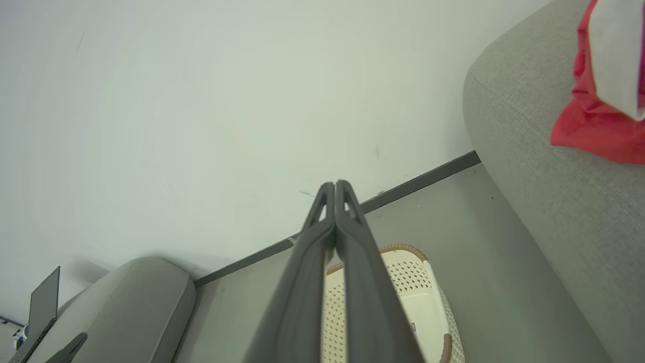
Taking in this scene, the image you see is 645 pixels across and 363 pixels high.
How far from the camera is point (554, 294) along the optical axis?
38.4 centimetres

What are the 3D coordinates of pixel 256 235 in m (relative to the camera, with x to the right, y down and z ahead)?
(-0.241, 0.204, 0.909)

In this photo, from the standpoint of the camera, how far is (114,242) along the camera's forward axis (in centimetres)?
103.6

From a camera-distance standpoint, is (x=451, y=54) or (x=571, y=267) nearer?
(x=571, y=267)

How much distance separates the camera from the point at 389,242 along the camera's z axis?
0.656 metres

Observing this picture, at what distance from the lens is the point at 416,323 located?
477mm

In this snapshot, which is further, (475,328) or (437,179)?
(437,179)

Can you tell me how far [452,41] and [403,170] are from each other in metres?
0.316

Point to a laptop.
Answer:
(42, 303)

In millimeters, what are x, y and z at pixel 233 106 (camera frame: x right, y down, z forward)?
(-209, -173, 586)

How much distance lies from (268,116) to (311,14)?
236 mm

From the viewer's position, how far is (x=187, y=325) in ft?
3.327

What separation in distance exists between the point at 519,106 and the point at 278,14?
0.421 m

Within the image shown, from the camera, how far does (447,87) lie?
1.690 ft

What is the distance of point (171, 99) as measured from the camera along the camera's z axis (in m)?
0.585

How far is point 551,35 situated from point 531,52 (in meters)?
0.026

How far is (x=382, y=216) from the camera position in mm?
734

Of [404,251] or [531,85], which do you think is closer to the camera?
[531,85]
